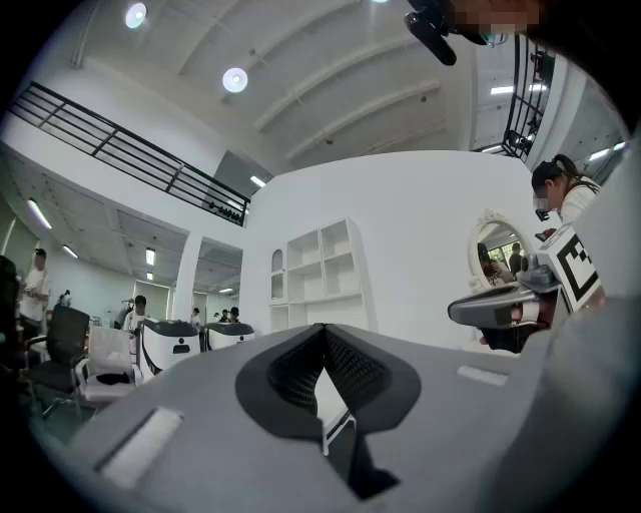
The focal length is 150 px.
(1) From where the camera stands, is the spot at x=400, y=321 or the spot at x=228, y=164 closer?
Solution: The spot at x=400, y=321
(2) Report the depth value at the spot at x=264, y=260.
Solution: About 7 feet
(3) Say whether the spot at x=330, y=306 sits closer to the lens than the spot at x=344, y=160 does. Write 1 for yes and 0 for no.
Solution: 1
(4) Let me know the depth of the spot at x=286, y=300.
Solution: About 4 feet
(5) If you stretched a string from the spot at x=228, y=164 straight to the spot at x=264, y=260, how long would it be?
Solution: About 10 feet
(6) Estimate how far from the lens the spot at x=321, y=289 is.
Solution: About 5 feet
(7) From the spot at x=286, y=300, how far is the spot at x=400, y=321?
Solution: About 3 feet
